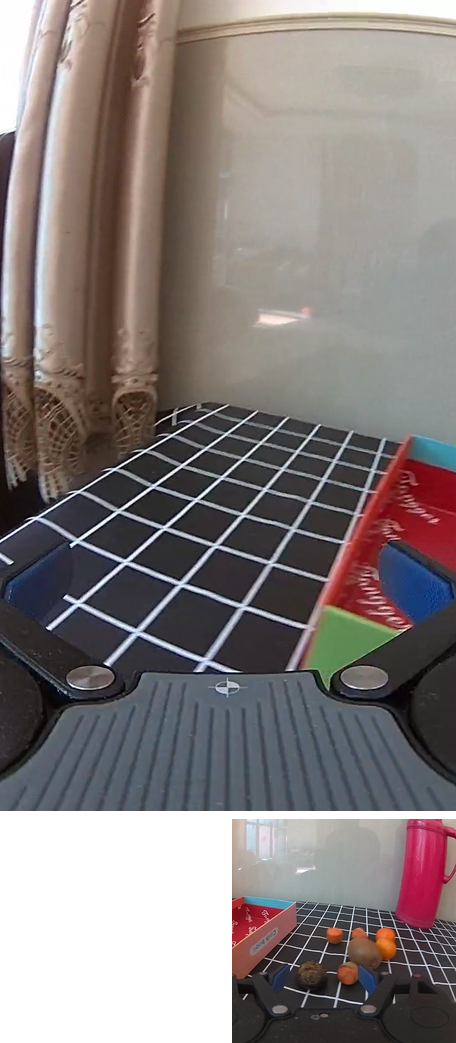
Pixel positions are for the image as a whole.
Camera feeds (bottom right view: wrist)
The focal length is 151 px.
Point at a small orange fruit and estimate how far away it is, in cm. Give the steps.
Location: (348, 973)
Opposite edges: (347, 962), (347, 985)
Apparent size = 985 - 962 = 23 px
Real size ≈ 3.1 cm
Distance from the camera = focal length × real size / apparent size = 151 × 3.1 / 23 = 20.4 cm
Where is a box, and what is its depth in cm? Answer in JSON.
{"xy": [267, 933], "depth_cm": 23.6}
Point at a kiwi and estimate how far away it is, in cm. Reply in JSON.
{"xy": [364, 952], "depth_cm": 20.4}
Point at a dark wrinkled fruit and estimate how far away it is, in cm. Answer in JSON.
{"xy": [311, 975], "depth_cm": 18.4}
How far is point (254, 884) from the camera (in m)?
0.555
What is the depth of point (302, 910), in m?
0.433
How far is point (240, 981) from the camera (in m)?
0.080
